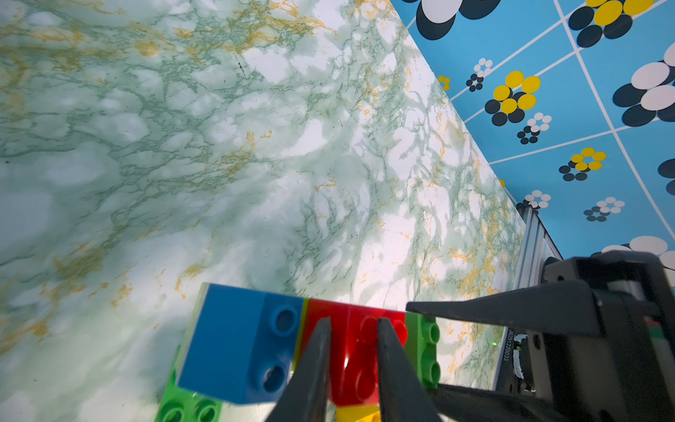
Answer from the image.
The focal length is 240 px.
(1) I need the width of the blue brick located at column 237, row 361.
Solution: About 0.039 metres
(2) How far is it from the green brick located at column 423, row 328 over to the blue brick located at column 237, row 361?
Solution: About 0.089 metres
